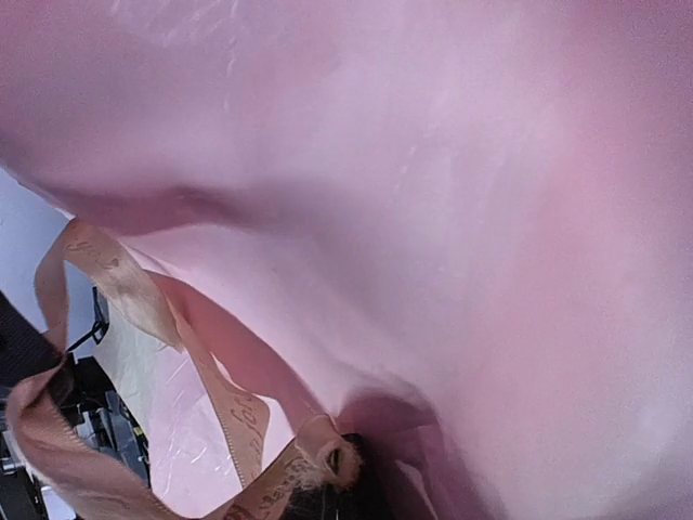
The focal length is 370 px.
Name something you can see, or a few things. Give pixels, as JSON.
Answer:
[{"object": "ribbon", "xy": [233, 417]}]

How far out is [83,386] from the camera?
469 millimetres

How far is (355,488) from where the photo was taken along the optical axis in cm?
6.7

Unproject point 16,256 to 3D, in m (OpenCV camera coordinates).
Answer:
(-0.591, -0.008, 0.509)

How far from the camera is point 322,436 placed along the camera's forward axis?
0.291 feet

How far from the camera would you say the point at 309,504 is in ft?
0.201

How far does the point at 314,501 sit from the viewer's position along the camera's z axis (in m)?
0.062

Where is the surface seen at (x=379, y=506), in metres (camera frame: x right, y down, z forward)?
(0.008, 0.047, 0.060)

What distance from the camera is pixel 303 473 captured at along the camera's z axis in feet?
0.238

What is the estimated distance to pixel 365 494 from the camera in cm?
6.4

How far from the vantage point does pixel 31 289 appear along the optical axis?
548mm
